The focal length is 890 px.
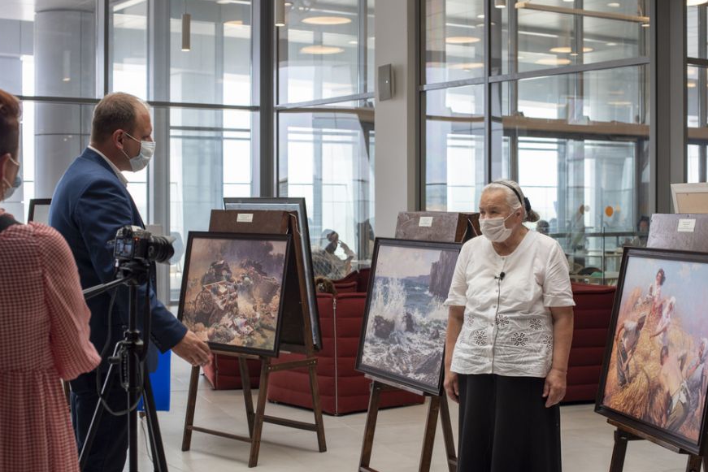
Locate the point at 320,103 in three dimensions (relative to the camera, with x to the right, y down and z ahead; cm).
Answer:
(-37, -146, 982)

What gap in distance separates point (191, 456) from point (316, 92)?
568 cm

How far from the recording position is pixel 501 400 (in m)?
3.34

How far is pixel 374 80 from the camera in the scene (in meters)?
8.99

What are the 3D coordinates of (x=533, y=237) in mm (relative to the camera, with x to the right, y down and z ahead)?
(693, 6, 3436)

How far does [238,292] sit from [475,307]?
196 centimetres

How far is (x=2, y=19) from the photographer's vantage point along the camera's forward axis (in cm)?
958

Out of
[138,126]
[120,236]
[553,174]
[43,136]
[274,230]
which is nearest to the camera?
[120,236]

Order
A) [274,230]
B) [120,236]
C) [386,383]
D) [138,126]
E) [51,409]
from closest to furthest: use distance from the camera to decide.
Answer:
[51,409] → [120,236] → [138,126] → [386,383] → [274,230]

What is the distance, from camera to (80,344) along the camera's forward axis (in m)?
2.08

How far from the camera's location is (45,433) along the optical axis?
2024 millimetres

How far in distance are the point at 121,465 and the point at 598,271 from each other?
4.49 m

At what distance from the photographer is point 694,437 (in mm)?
2860

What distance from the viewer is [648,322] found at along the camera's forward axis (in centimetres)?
321

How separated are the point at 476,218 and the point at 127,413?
1.89 metres

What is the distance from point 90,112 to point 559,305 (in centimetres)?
775

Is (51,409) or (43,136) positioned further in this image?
(43,136)

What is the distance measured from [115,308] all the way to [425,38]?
5797 millimetres

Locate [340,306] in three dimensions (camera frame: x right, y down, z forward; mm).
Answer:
(-87, 475, 6009)

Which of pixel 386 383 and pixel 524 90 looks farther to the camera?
pixel 524 90

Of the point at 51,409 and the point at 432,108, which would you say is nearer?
the point at 51,409

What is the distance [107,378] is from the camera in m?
2.96

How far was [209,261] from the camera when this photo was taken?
5.24m
